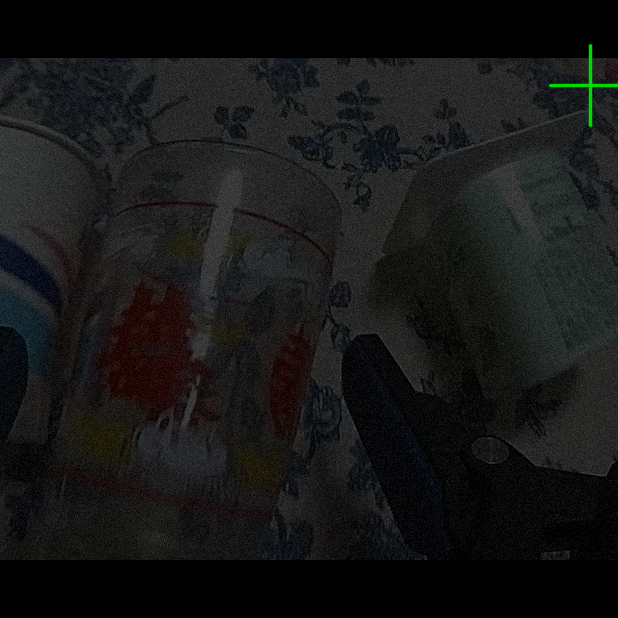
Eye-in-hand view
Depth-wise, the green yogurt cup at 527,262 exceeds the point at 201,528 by 0.026 metres.
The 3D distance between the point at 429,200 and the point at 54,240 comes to 0.101 metres.
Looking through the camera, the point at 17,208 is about 0.124 metres away.
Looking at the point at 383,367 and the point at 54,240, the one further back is the point at 54,240.
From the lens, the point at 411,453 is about 0.087 metres away.
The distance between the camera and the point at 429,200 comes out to 0.143 metres.
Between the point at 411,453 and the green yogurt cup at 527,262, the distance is 0.065 metres.
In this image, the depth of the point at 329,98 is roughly 0.212 metres.
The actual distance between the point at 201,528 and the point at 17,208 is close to 0.091 metres.
